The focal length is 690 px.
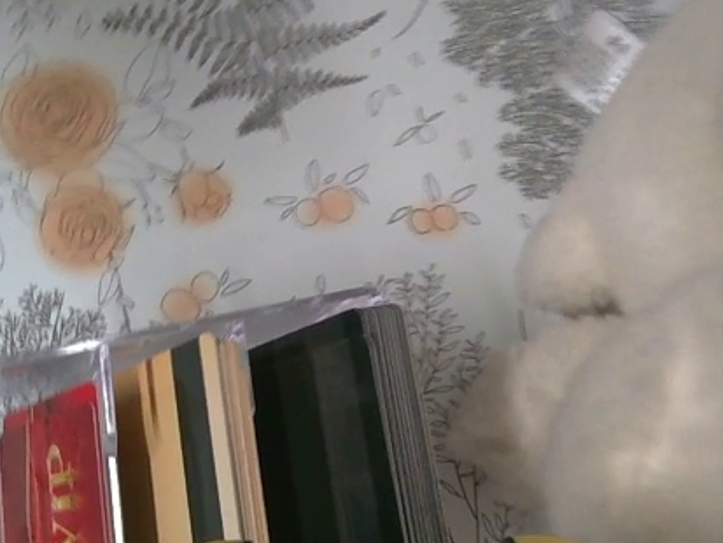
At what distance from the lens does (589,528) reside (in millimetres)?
113

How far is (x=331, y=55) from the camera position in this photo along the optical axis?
9.84 inches

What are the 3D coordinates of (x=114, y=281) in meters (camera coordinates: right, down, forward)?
(-0.079, 0.003, 0.221)

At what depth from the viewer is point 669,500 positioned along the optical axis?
0.11 m

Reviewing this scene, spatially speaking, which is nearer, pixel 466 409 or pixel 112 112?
pixel 466 409

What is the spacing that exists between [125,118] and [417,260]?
111mm

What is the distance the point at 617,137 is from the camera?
0.18 metres

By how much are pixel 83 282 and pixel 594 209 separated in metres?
0.16

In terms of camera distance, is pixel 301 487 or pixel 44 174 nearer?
pixel 301 487

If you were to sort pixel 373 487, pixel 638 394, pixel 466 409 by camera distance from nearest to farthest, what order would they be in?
pixel 638 394
pixel 373 487
pixel 466 409

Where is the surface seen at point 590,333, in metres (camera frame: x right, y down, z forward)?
(0.063, 0.017, 0.185)

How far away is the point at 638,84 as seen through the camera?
17.2 centimetres

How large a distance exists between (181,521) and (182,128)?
134 mm

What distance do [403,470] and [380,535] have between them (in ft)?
0.05

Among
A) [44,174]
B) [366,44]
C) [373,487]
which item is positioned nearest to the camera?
[373,487]

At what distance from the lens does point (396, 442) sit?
14.1cm

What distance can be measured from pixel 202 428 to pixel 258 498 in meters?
0.02

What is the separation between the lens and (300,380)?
6.26 inches

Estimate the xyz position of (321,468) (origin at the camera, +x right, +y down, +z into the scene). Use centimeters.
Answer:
(-0.9, 4.4, 15.2)

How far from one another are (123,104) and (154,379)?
0.11 meters

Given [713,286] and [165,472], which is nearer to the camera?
[713,286]

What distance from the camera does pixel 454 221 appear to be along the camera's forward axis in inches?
9.25

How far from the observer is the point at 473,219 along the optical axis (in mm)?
236
